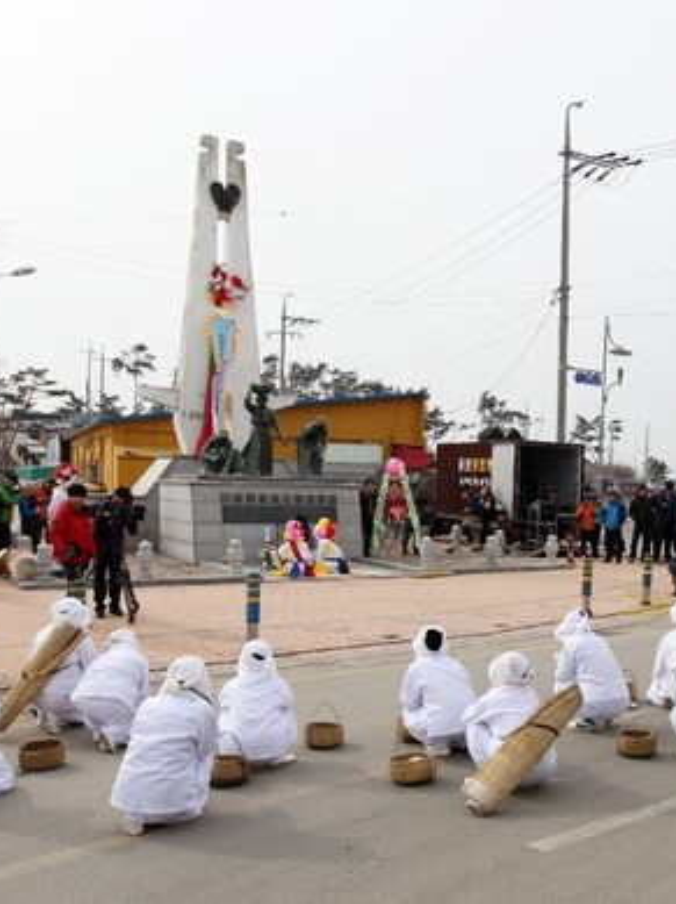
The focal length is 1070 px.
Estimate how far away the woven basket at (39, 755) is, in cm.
767.6
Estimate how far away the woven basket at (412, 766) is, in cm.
745.3
